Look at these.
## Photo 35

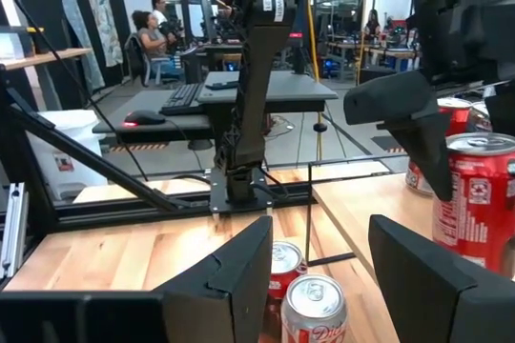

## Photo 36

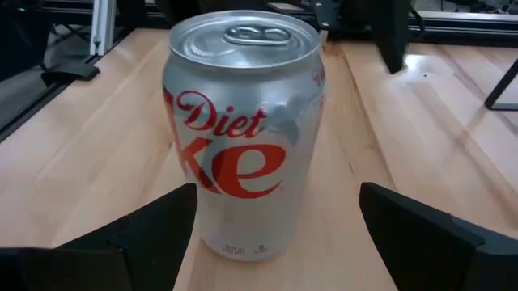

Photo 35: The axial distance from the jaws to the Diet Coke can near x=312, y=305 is 5.0 in.
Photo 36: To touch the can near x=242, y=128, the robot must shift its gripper 0.6 in left, 1.2 in up and 0.4 in back.
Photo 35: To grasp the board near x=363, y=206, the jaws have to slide right.
